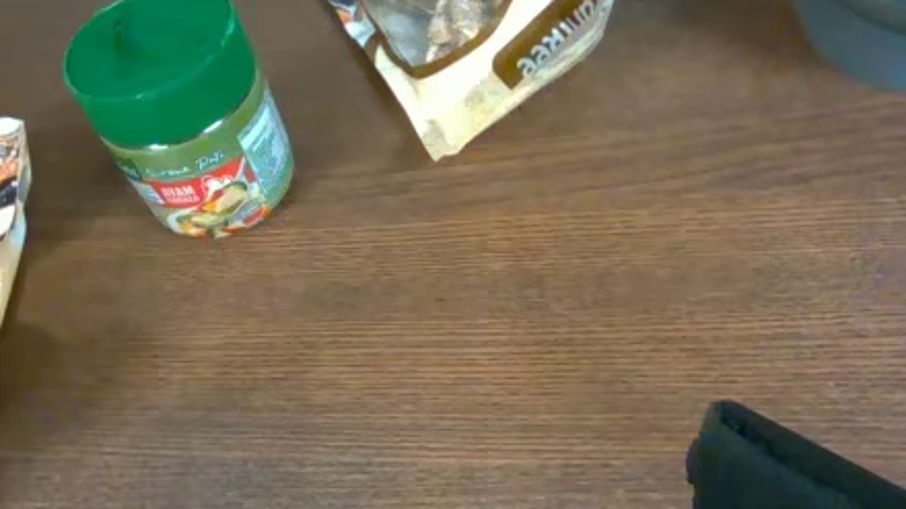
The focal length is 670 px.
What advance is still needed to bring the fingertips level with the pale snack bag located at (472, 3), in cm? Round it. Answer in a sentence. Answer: In the gripper's forward direction, the gap from the tips to the pale snack bag located at (472, 3) measures 23 centimeters.
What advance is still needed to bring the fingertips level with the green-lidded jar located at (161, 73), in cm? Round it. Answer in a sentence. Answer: In the gripper's forward direction, the gap from the tips to the green-lidded jar located at (161, 73) measures 15 centimeters.
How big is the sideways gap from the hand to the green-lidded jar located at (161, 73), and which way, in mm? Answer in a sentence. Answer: The lateral offset of the green-lidded jar located at (161, 73) from the gripper fingertips is 67 millimeters to the left.
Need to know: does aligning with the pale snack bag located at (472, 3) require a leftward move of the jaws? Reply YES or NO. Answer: NO
